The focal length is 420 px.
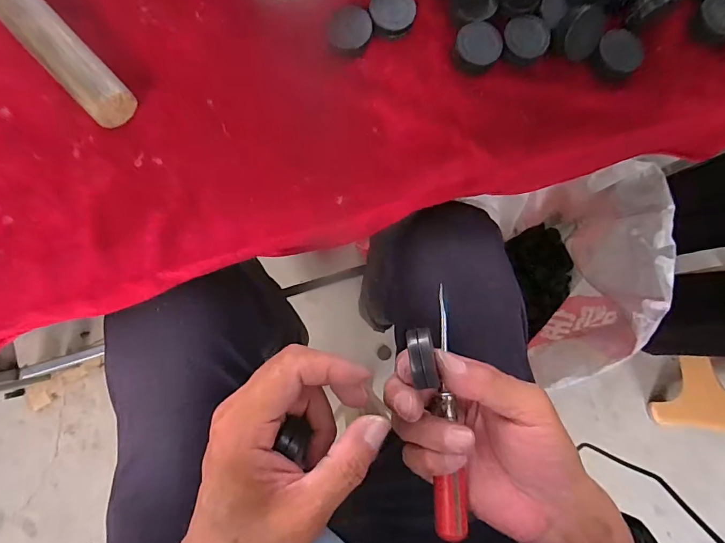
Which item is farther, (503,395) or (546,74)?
(546,74)

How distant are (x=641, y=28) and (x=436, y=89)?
0.153 meters

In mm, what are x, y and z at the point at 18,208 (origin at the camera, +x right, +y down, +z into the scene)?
(-217, -40, 258)

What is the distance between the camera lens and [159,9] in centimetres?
28.3

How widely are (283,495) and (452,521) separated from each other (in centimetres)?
10.6

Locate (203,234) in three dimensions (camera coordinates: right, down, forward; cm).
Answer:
(-10.4, -2.4, 27.2)

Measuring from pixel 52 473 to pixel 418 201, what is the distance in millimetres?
1037

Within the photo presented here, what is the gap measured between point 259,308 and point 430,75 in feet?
1.479

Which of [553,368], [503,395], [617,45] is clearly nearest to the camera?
[503,395]

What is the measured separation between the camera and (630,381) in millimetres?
1051

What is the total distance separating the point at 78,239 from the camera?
26.0 centimetres

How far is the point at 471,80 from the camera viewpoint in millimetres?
298

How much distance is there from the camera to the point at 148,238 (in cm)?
26.3

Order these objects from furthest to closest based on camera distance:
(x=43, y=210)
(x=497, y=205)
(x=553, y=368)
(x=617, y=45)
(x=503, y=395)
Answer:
(x=497, y=205)
(x=553, y=368)
(x=617, y=45)
(x=43, y=210)
(x=503, y=395)

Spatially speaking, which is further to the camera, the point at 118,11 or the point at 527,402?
the point at 118,11

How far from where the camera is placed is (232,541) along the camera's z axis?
0.644 feet

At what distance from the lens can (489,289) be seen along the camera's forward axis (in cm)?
34.2

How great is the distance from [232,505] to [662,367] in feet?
3.964

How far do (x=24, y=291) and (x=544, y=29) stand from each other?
0.388m

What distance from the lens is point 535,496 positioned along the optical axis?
24.2 centimetres

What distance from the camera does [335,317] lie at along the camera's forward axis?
1.027 meters

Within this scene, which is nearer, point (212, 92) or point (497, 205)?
point (212, 92)

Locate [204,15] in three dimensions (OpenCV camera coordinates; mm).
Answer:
(-110, -179, 286)
